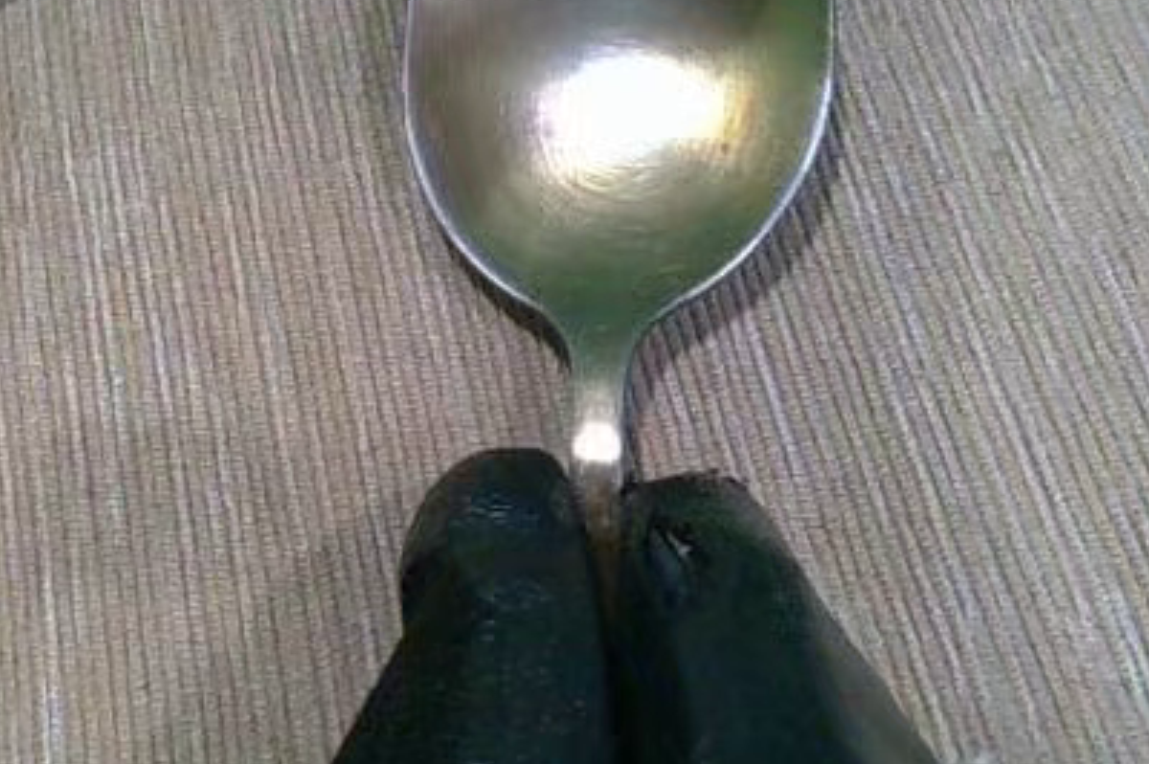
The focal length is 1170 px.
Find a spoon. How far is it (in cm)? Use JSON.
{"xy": [621, 38], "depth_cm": 11.6}
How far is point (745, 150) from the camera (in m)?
0.114
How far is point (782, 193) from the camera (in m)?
0.113
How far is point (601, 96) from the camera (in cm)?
11.6
